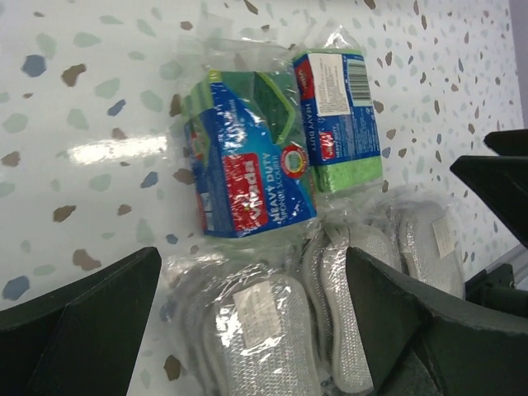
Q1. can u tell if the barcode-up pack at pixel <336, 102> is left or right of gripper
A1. right

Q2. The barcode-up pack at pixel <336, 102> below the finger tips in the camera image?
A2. no

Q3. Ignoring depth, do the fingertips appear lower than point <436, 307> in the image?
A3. no

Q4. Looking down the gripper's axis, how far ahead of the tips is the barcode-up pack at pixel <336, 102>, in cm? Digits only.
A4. 15.4

